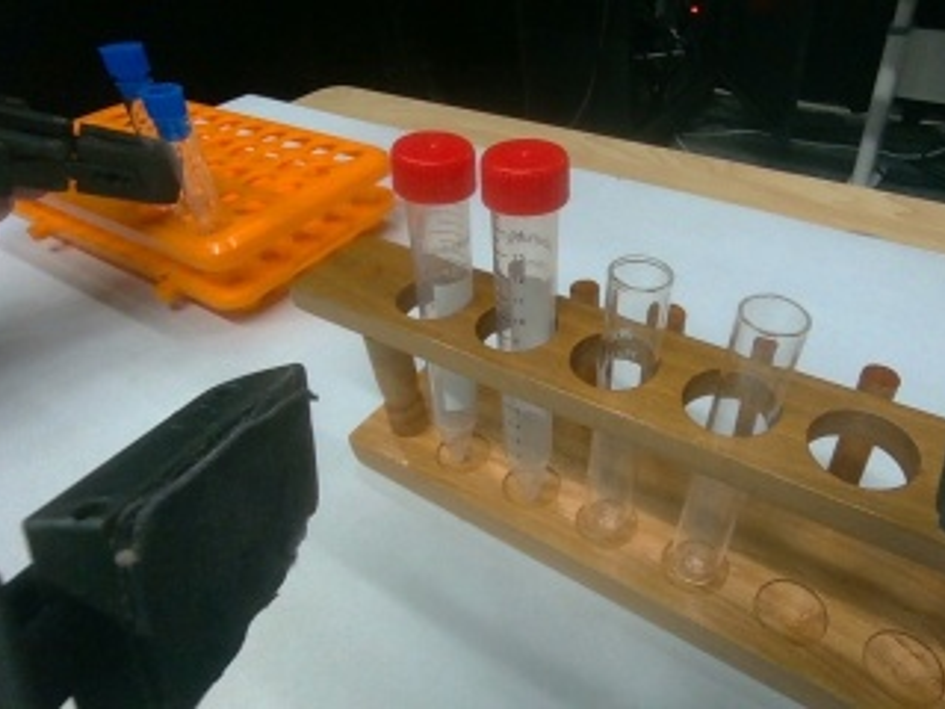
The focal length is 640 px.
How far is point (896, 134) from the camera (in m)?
1.862
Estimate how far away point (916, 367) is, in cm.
27.5
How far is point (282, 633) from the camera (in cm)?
20.2
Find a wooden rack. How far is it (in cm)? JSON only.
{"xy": [854, 612], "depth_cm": 18.1}
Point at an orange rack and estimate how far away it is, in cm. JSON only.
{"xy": [302, 196], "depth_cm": 32.8}
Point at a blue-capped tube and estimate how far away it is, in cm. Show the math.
Pixel: (163, 96)
Edges: (159, 84), (209, 229)
Apparent size = √((209 − 159)² + (229 − 84)²) = 153 px
Actual size ≈ 6.4 cm
Distance = focal length × actual size / apparent size = 640 × 6.4 / 153 = 26.8 cm
